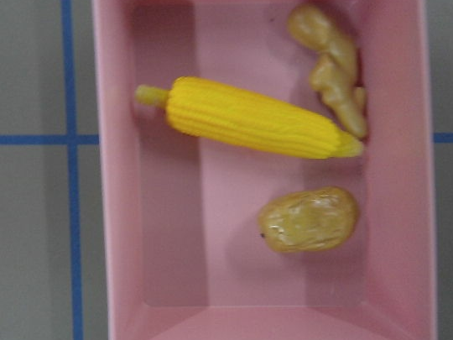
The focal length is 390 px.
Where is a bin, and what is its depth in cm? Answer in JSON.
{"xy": [210, 248], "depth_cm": 38.5}
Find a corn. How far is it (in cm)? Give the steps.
Pixel: (257, 119)
Edges: (136, 92), (362, 146)
Size in pixels = sqrt((362 - 136)^2 + (146 - 92)^2) = 232 px
Actual size ≈ 21.4 cm
Distance = focal length * actual size / size in pixels = 390 * 21.4 / 232 = 36.0 cm
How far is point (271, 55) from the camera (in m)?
0.38
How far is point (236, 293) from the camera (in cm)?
38.8
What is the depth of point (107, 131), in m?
0.28
